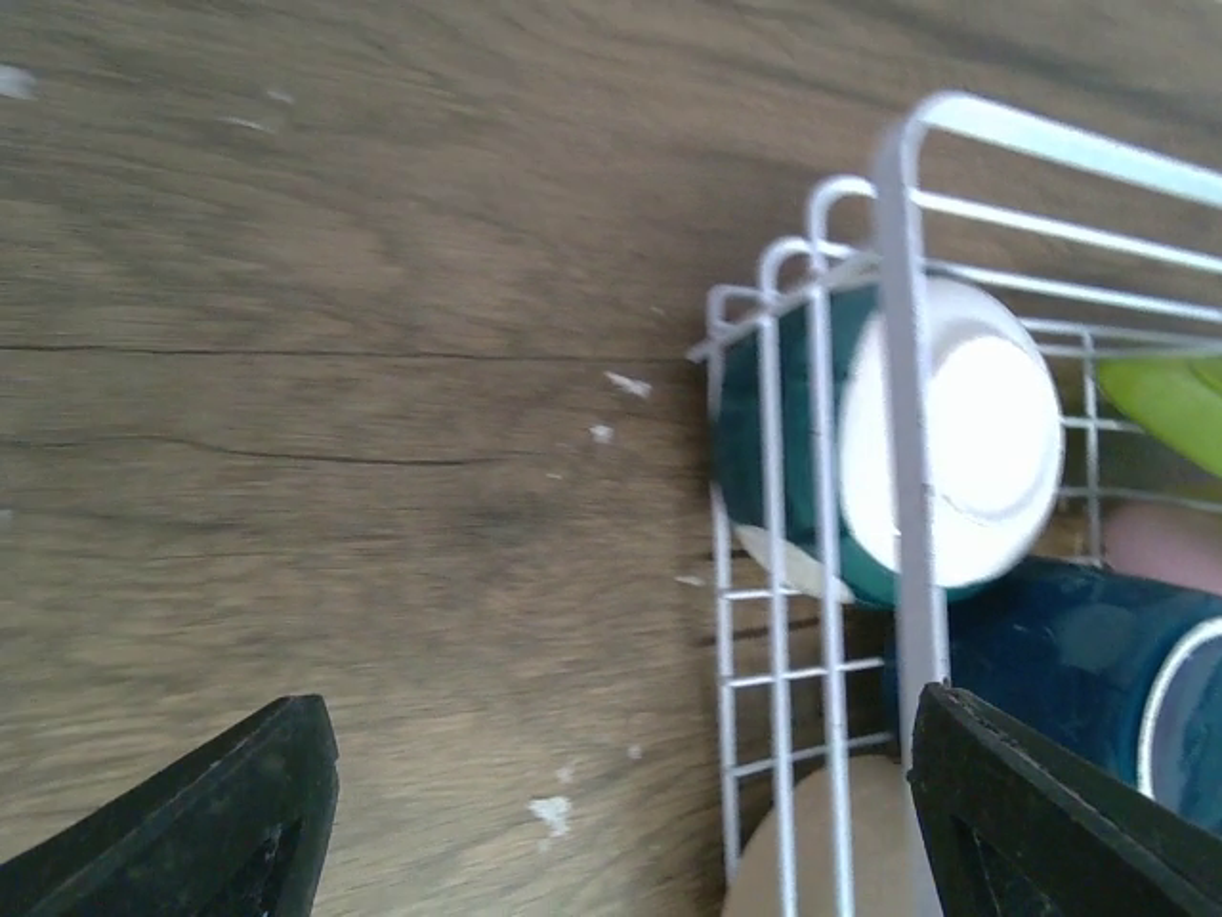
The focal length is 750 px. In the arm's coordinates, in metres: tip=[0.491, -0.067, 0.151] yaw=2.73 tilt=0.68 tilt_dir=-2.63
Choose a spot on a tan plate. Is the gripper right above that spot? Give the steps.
Tan plate: pixel (875, 784)
Going straight down, the gripper lands at: (418, 624)
Offset right in the image ≈ 0.152 m
Offset up in the image ≈ -0.063 m
Image right, in the arm's axes = (cos(yaw), sin(yaw)) = (cos(2.73), sin(2.73)) = (-0.916, 0.400)
Image up, in the arm's axes = (-sin(yaw), cos(yaw)) = (-0.400, -0.916)
Move = offset right · image right + offset up · image up = 0.152 · (-0.916, 0.400) + (-0.063) · (-0.400, -0.916) = (-0.114, 0.119) m
New position = tip + move = (0.491, -0.067) + (-0.114, 0.119) = (0.377, 0.052) m
Length of the move = √((-0.114)² + 0.119²) = 0.165 m
Lined up (within 0.02 m)? 0.165 ≥ 0.02, so no
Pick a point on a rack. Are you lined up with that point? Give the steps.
Rack: pixel (902, 205)
Going straight down, the gripper lands at: (418, 624)
Offset right in the image ≈ 0.079 m
Offset up in the image ≈ 0.093 m
Image right, in the arm's axes = (cos(yaw), sin(yaw)) = (cos(2.73), sin(2.73)) = (-0.916, 0.400)
Image up, in the arm's axes = (-sin(yaw), cos(yaw)) = (-0.400, -0.916)
Move = offset right · image right + offset up · image up = 0.079 · (-0.916, 0.400) + 0.093 · (-0.400, -0.916) = (-0.110, -0.054) m
New position = tip + move = (0.491, -0.067) + (-0.110, -0.054) = (0.381, -0.121) m
Length of the move = √((-0.110)² + (-0.054)²) = 0.123 m
Lined up (within 0.02 m)? 0.123 ≥ 0.02, so no
